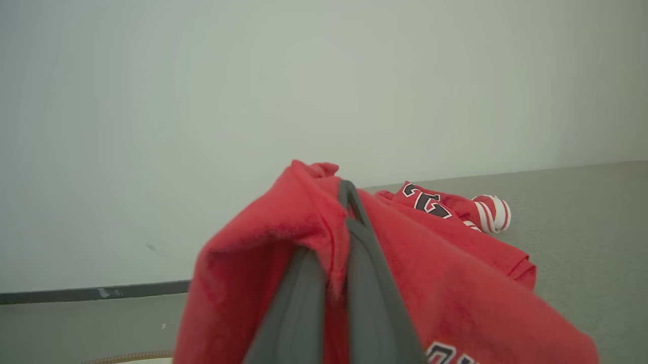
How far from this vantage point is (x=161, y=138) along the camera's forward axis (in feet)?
1.858

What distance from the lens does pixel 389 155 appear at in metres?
0.626

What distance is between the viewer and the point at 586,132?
2.088 feet

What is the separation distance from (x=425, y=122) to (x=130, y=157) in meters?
0.709

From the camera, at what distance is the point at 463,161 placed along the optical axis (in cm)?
64.4

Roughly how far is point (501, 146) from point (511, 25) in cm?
28.0

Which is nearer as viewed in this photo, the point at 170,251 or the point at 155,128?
the point at 155,128

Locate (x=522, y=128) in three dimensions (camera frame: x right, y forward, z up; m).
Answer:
(0.505, 0.618, 0.134)

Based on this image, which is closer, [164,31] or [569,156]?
[164,31]

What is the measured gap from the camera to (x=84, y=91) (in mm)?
505

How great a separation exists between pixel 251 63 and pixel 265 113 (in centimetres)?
10.4

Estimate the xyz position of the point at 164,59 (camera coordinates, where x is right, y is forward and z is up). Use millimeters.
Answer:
(-322, 491, 245)

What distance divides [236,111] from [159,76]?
167 mm

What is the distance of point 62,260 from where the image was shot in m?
0.696

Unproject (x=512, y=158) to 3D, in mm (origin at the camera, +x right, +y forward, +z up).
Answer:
(500, 649, 58)

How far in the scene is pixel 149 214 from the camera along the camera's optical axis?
25.77 inches

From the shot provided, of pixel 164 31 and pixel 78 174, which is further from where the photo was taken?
pixel 78 174

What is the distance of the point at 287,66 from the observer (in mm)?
516

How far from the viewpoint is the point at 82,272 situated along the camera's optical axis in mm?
720

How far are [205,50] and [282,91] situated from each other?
168 millimetres

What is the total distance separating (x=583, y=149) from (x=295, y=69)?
0.783 m
